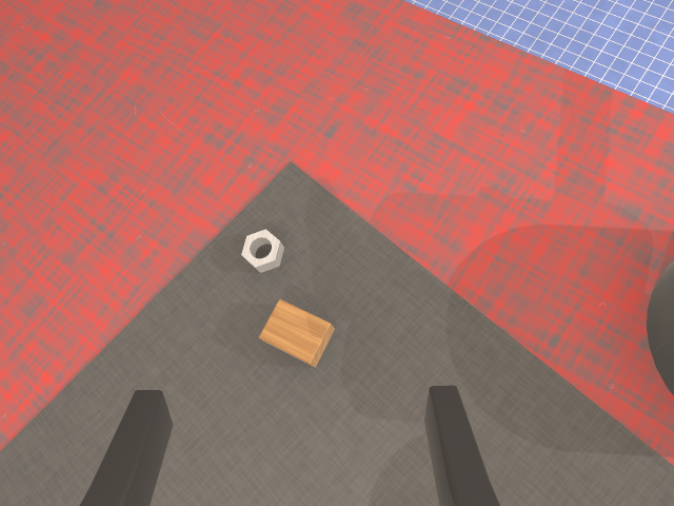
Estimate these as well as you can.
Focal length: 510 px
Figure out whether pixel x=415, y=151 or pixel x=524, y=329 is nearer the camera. pixel x=524, y=329
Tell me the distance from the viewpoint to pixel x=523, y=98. approx. 29.5 cm
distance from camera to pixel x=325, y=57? approx. 32.6 cm
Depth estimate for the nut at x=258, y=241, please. approx. 28.0 cm
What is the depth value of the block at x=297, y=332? approx. 25.1 cm
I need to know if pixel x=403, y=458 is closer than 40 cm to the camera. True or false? true
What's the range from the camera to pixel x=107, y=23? approx. 36.5 cm
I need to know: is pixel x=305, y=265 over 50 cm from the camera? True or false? false
